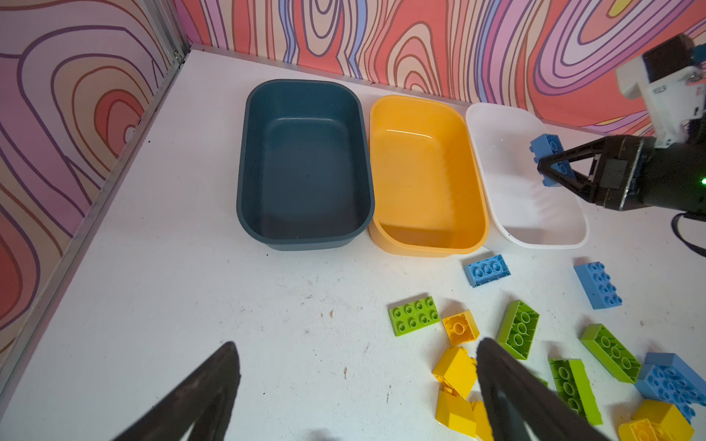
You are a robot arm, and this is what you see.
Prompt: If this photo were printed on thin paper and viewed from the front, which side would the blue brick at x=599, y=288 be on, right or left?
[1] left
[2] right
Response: [2]

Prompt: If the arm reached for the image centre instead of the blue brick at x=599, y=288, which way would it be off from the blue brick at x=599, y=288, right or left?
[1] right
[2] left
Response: [2]

